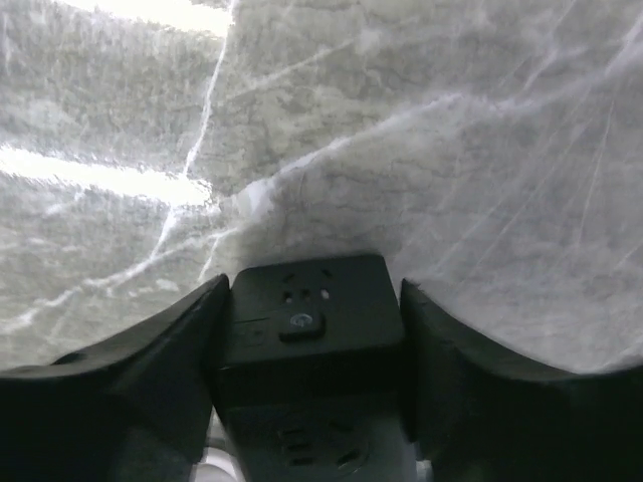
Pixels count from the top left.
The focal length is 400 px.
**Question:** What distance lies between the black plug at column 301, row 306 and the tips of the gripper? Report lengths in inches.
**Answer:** 0.9

